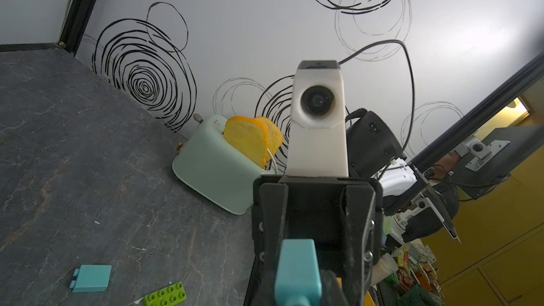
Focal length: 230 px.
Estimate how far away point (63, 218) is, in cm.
38.3
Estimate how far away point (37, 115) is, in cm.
46.2
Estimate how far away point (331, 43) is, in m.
0.635
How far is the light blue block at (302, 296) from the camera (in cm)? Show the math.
Physical size ≈ 1.6 cm
Opposite edges: (274, 297), (321, 296)
Size in the image = √((321 − 274)² + (297 − 296)²) = 47 px
Distance = focal length × physical size ÷ size in the image = 230 × 1.6 ÷ 47 = 7.8 cm
